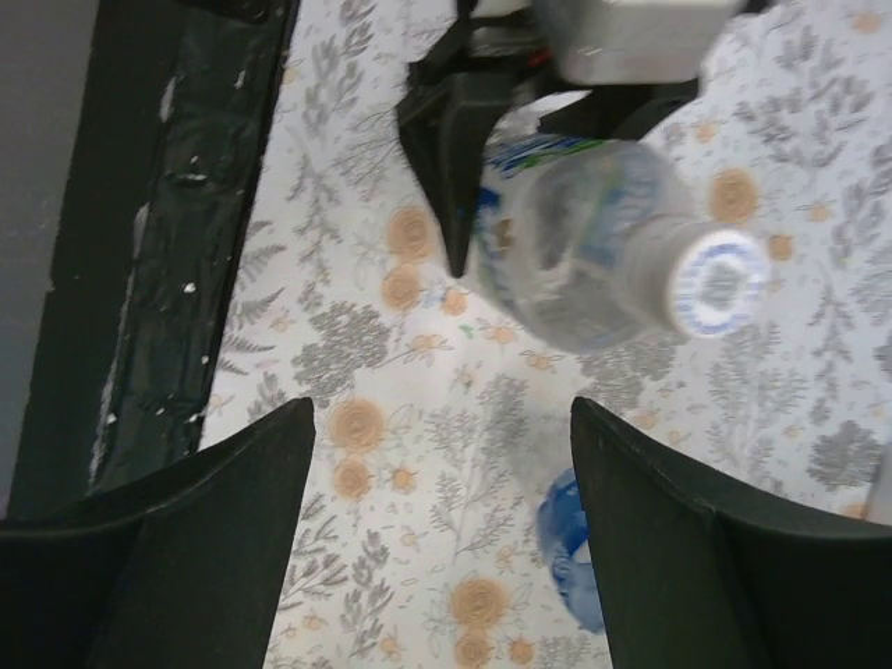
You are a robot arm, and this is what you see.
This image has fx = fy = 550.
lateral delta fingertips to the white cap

right 6.1 cm

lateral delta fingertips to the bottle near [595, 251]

right 4.5 cm

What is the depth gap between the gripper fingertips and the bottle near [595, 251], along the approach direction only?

4.3 cm

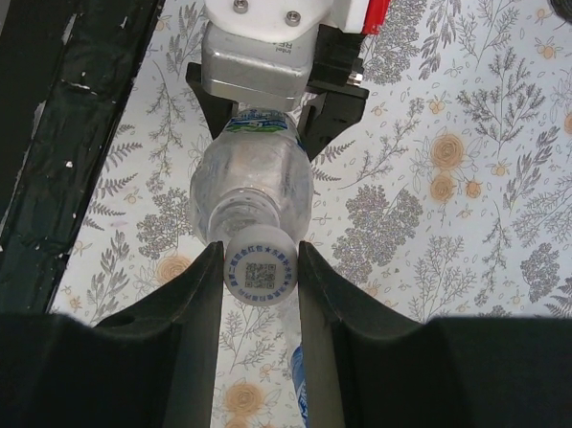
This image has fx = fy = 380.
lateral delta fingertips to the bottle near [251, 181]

left 0.5 cm

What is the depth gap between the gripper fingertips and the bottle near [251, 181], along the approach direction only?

3.4 cm

